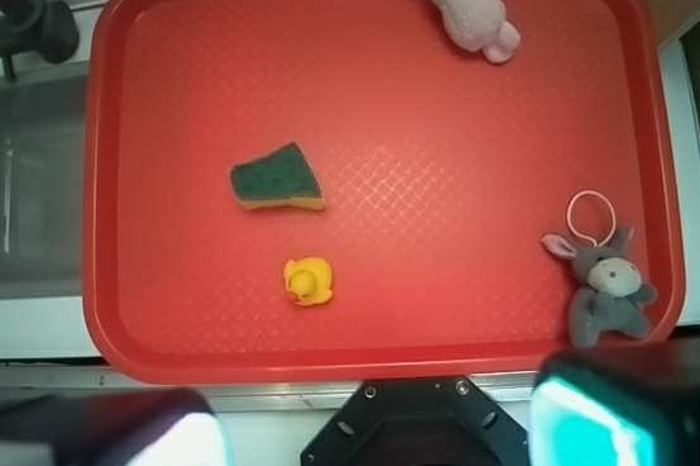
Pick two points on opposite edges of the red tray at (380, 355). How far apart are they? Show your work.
Physical size ≈ 41.5 cm
Edges: (85, 175), (671, 154)
Apparent size = √((671 − 85)² + (175 − 154)²) = 586 px
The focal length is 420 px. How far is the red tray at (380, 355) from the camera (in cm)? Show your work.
Distance from the camera = focal length × physical size / apparent size = 420 × 41.5 / 586 = 29.7 cm
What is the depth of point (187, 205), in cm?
29.5
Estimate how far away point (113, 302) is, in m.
0.288
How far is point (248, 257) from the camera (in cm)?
29.3
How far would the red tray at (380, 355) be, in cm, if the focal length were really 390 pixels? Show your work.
Distance from the camera = focal length × physical size / apparent size = 390 × 41.5 / 586 = 27.6 cm
